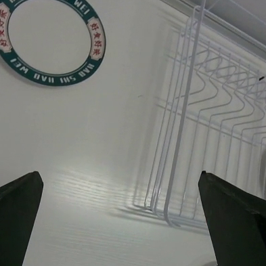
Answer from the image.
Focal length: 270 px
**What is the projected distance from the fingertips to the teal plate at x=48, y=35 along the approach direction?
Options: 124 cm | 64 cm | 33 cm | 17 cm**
33 cm

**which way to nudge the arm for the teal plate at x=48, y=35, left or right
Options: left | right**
left

